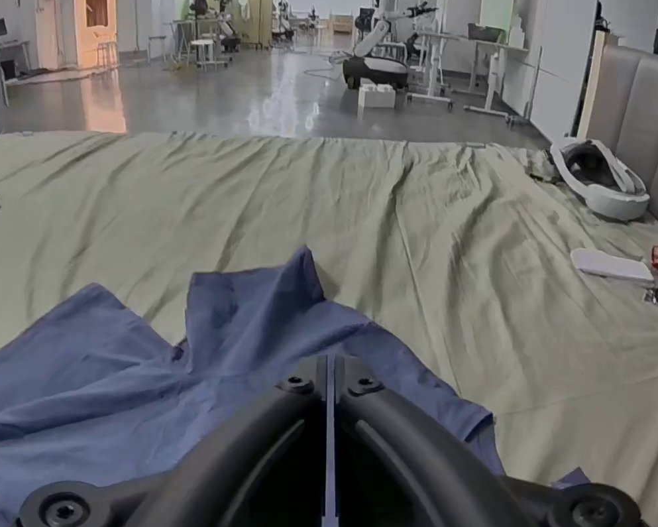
Measure how far the spot at pixel (366, 158) and the spot at pixel (603, 235) are from each other.
A: 0.518 m B: 1.119 m C: 0.240 m D: 0.111 m
Answer:
A
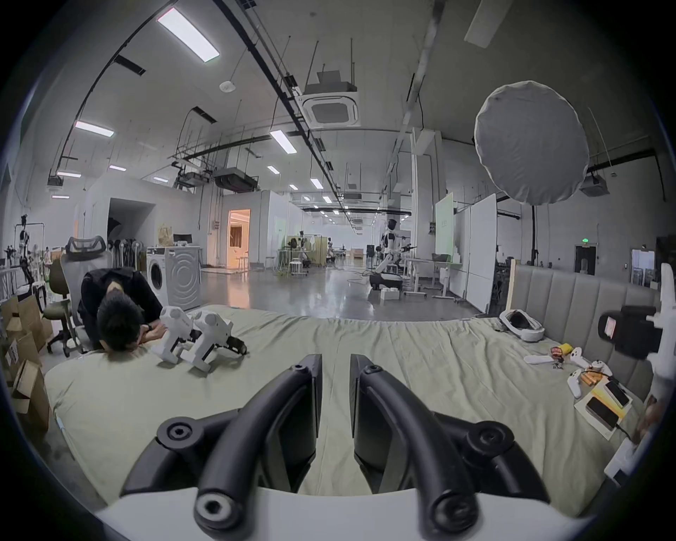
Measure how far the spot at pixel (393, 210) and the spot at pixel (447, 155) are from each other.
A: 0.769 m B: 2.791 m C: 1.466 m
Answer:
B
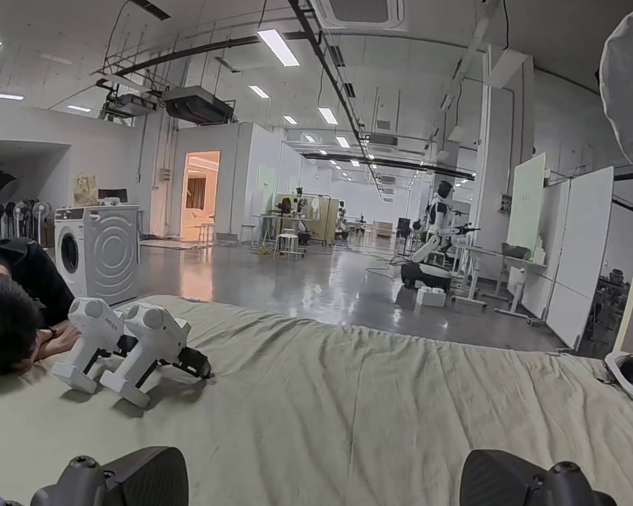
Measure how far the spot at pixel (198, 255) and the spot at pixel (455, 71) are from each other.
A: 6.316 m B: 2.199 m C: 4.443 m D: 3.126 m
Answer:
A
